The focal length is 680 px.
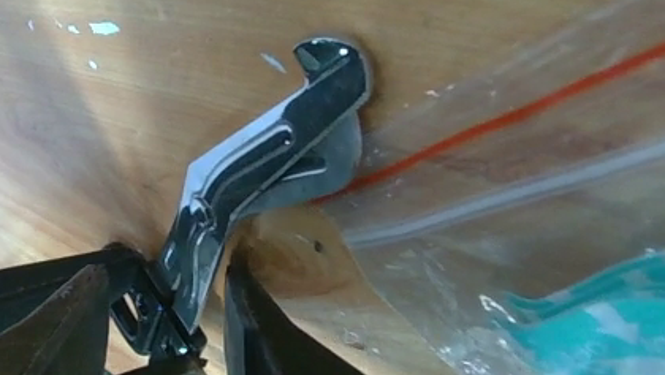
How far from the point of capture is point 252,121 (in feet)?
0.34

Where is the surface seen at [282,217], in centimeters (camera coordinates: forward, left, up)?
(12.0, 0.9, -0.5)

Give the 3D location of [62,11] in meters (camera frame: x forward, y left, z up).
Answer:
(0.118, 0.049, 0.032)

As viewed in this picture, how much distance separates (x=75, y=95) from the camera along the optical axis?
139 mm

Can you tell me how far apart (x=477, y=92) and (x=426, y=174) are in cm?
1.6

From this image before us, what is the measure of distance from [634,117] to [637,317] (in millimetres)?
24

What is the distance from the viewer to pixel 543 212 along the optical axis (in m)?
0.08

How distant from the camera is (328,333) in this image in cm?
14.0

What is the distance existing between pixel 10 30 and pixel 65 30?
24mm

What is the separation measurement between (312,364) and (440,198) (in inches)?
1.06

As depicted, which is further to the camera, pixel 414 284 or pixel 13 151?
pixel 13 151

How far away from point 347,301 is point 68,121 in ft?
0.25

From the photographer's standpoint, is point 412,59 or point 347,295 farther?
point 347,295

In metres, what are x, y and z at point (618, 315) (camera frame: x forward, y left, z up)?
(0.082, -0.031, -0.014)

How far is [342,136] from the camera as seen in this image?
92 millimetres

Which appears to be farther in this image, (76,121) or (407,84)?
(76,121)

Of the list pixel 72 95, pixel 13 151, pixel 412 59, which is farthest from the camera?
pixel 13 151

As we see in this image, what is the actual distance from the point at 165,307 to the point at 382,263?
7.3cm

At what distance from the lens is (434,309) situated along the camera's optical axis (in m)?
0.11

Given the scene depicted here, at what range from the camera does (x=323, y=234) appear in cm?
11.6

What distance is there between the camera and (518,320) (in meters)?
0.09

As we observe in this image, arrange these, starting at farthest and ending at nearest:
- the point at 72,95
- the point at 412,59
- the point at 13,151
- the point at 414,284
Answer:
the point at 13,151 > the point at 72,95 > the point at 414,284 > the point at 412,59

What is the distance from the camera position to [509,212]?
86mm
